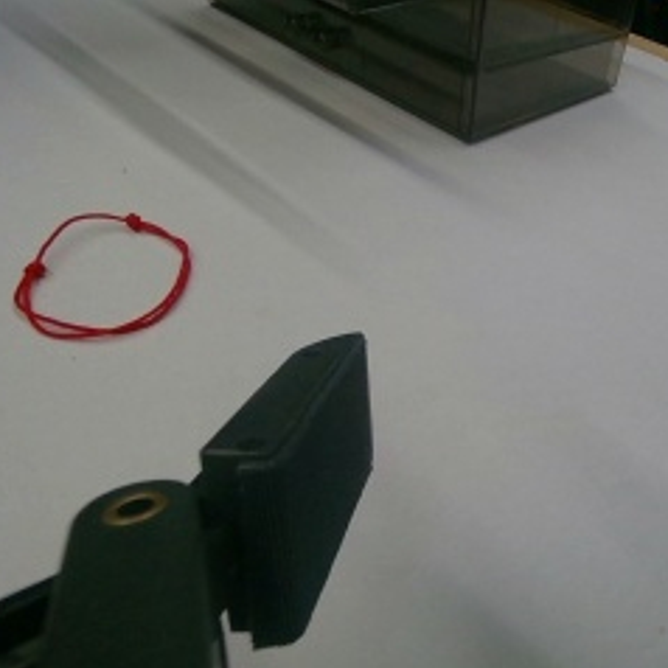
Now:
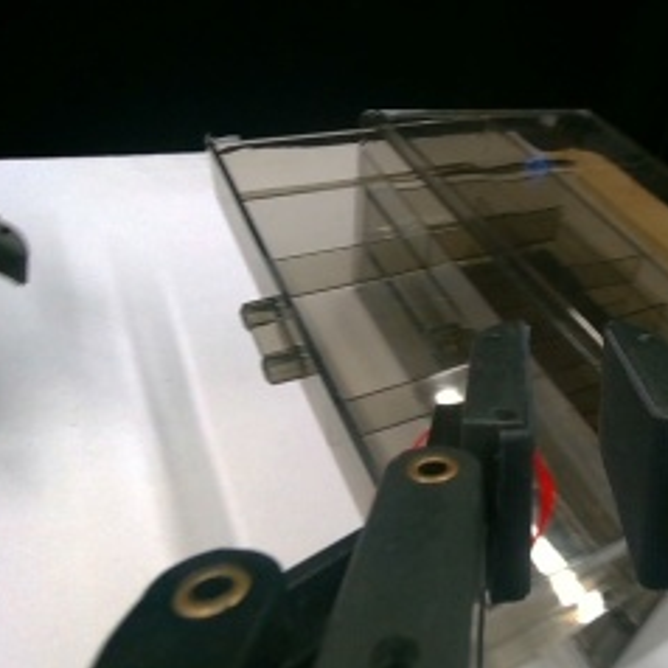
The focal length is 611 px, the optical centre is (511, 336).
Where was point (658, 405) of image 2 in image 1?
on the gripper
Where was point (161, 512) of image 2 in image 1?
[100, 104]
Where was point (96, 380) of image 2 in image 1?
out of view
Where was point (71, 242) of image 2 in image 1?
out of view
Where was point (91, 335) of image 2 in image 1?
out of view
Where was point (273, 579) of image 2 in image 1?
on the gripper
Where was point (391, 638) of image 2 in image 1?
on the gripper
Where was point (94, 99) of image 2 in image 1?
out of view
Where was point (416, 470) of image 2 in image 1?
on the gripper
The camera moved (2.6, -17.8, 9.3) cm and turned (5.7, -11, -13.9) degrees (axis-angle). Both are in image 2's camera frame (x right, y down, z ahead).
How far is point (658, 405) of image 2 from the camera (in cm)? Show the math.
In image 1: it moves with the camera, so can't triangulate
Estimated depth ≈ 7.9 cm
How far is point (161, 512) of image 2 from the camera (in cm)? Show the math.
In image 1: (100, 104)
Lens distortion: small
Without the rotation = (100, 104) rotated by (-5.7, 11, 13.9) degrees = (313, 122)
Shift in y = 122 - 512 = -390 px
Pixels from centre = 122 - 336 = -214 px
Depth = (focal length × move down - pixels from centre × move ahead) / shift = (611 × (-17.8) - (-214) × 9.3) / (-390) = (-10875.8 - (-1990.2)) / (-390) = -8885.6 / (-390) = 22.8 cm
